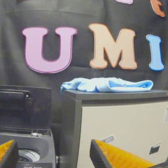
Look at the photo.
### Say the depth of point (86, 159). (in centimetres)
34.0cm.

### Say the depth of the pale cabinet at pixel (126, 130). (in centimetres)
36.1cm.

### Say the depth of the light blue cloth at pixel (107, 85). (in centimetres)
36.8cm.

